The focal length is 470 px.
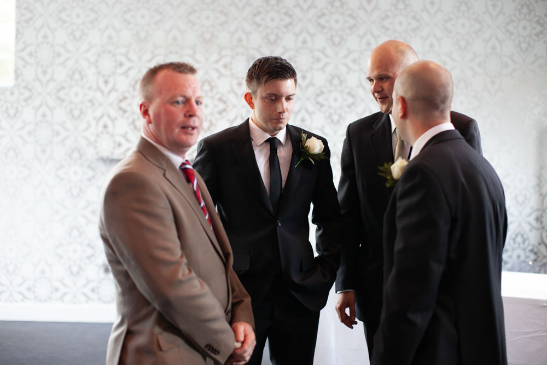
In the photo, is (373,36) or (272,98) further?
(373,36)

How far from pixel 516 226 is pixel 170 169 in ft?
13.7

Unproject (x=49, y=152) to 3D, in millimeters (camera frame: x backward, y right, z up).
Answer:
(-4574, -2179, 293)

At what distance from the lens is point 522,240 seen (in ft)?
15.3

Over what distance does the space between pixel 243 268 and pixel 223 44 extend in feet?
9.76

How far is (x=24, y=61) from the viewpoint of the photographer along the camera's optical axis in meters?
4.52

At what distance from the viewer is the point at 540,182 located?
4.64 meters

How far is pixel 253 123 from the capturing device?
2361 mm

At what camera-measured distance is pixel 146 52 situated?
4551 millimetres

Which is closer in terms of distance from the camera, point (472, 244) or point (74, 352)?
point (472, 244)

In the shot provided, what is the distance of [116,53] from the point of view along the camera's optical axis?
14.9 ft

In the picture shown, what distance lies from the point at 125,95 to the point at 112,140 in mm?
454

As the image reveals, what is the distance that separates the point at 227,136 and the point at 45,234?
10.3ft

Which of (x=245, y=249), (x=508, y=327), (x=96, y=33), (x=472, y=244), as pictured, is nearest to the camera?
(x=472, y=244)

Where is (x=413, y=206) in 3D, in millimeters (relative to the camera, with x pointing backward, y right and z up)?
(-1503, 448, -75)

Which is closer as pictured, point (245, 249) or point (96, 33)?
point (245, 249)

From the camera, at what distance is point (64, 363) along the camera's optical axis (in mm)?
3539

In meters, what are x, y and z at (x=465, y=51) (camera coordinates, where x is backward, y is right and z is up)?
(-4.58, 1.87, 1.27)

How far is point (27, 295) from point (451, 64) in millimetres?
4741

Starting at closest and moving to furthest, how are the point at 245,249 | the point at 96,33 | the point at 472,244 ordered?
the point at 472,244 → the point at 245,249 → the point at 96,33

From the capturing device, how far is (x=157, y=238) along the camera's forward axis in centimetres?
144

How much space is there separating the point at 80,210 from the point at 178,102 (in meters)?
3.41

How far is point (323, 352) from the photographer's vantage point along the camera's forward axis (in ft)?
9.87
